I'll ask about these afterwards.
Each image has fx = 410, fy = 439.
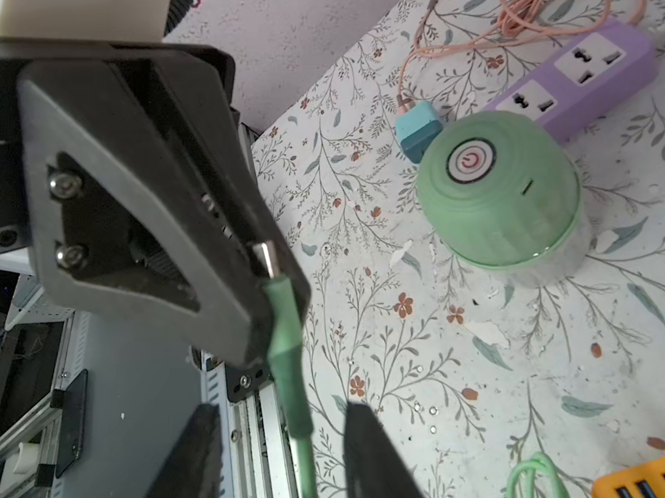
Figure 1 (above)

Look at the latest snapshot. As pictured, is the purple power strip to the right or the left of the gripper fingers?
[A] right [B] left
A
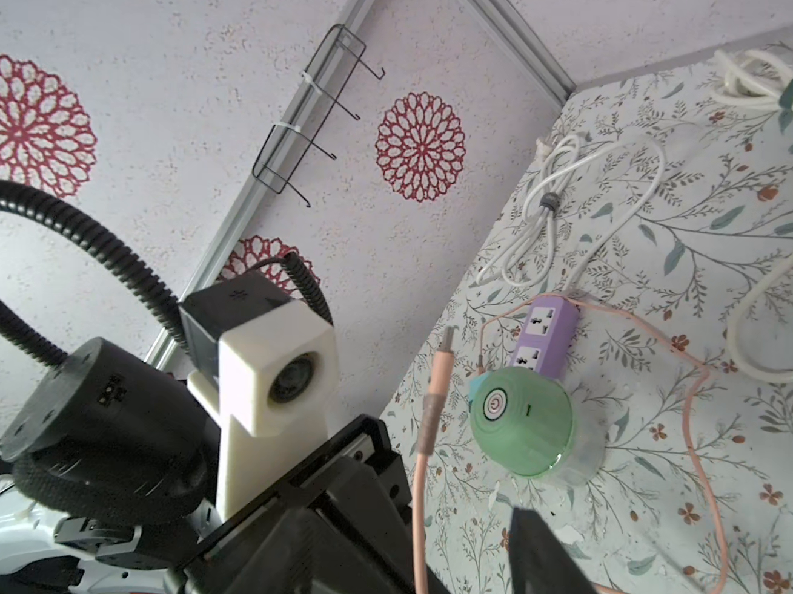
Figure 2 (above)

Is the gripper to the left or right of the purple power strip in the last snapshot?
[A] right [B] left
B
